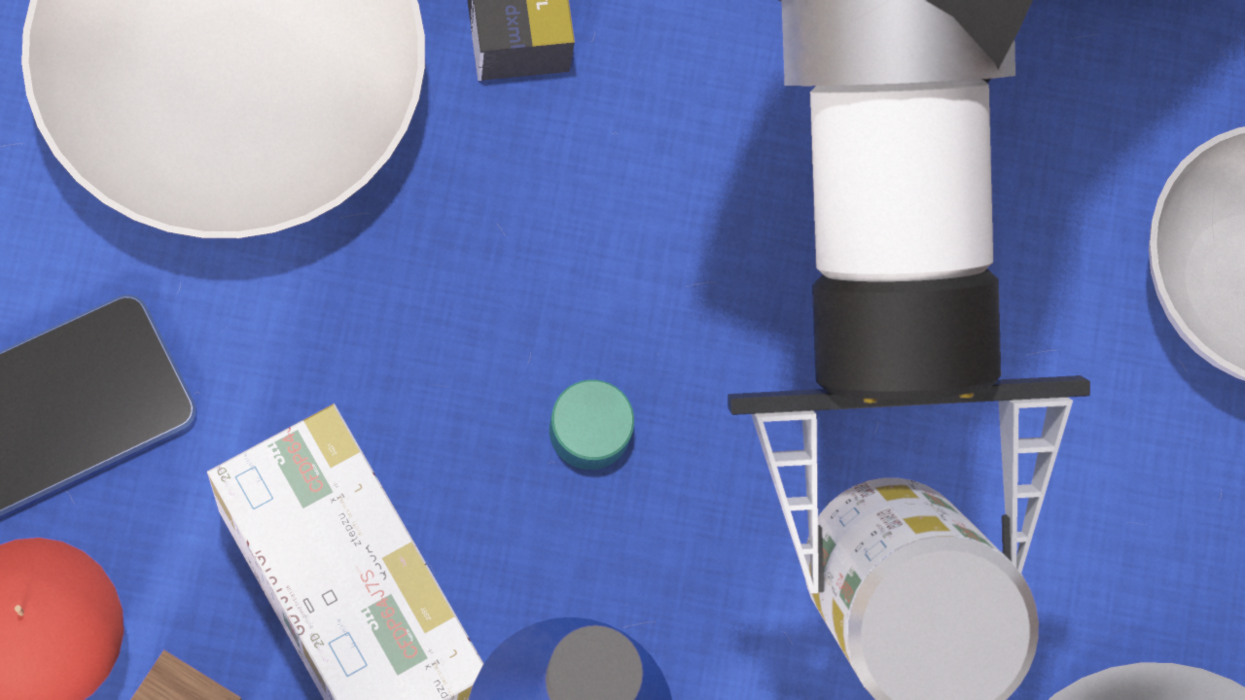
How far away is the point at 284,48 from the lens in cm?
117.6

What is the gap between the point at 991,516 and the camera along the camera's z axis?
1148 mm

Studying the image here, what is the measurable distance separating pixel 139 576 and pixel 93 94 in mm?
221

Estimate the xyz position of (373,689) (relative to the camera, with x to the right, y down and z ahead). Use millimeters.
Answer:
(-101, 137, 1023)

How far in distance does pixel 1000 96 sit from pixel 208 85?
0.372 meters

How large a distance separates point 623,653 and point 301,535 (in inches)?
10.33

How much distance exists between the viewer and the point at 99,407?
1117mm

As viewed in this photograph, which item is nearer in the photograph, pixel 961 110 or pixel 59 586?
pixel 961 110

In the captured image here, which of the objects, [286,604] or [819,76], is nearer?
[819,76]

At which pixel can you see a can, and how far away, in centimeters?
[922, 596], 86.1 centimeters

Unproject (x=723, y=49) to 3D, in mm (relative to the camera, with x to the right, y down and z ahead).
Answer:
(48, -142, 1200)

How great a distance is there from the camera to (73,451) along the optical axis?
3.645ft

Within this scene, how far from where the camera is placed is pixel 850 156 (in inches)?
34.60

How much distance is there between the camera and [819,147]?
89.3 cm

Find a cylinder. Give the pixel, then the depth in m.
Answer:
[591,424], 1.122 m

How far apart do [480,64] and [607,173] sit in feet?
0.254

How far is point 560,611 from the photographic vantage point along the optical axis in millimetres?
1119

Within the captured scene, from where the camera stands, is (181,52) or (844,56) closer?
(844,56)

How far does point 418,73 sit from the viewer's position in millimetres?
1135
